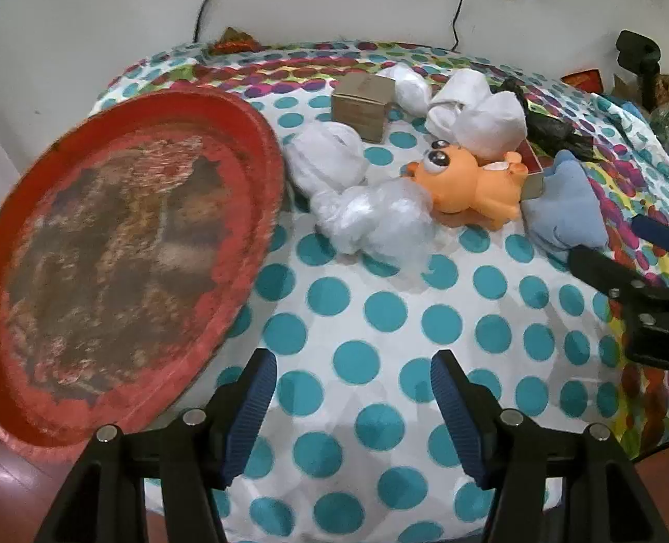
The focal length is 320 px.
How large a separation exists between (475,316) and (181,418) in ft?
0.523

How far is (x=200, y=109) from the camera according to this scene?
0.807 feet

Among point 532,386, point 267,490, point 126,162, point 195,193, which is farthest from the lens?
point 126,162

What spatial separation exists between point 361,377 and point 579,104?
1.612 ft

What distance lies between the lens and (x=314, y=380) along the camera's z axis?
15.6 centimetres

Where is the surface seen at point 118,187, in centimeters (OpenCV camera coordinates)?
(-19.4, -7.4, 23.0)

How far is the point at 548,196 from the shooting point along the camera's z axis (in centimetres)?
19.4

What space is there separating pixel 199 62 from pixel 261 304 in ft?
1.182

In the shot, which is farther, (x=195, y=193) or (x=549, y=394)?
(x=195, y=193)

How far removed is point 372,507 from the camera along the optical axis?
0.404ft

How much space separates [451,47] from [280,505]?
0.541 meters

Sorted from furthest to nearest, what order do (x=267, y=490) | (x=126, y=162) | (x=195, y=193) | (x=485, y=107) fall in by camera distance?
(x=126, y=162)
(x=195, y=193)
(x=485, y=107)
(x=267, y=490)

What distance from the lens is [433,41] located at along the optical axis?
35.7 centimetres

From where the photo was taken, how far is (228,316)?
13.3cm

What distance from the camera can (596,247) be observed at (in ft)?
0.521

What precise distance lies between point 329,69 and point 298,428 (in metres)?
0.358

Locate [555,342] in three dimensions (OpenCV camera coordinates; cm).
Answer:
(13.7, 4.5, 16.1)

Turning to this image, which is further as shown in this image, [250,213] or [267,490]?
[250,213]

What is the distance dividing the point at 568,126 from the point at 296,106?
272 mm

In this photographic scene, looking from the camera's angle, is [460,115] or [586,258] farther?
[460,115]

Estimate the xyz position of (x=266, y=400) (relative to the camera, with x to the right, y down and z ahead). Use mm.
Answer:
(-24, 45, 104)

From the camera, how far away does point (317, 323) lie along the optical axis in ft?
0.564

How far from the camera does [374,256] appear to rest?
7.17 inches
